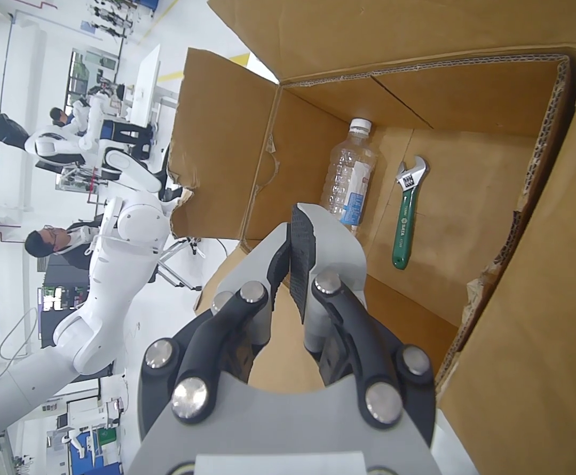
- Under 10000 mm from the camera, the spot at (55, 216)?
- Yes.
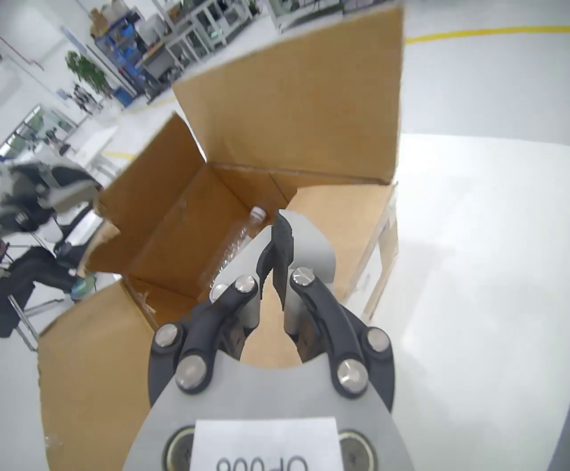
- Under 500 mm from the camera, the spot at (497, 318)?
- Yes.
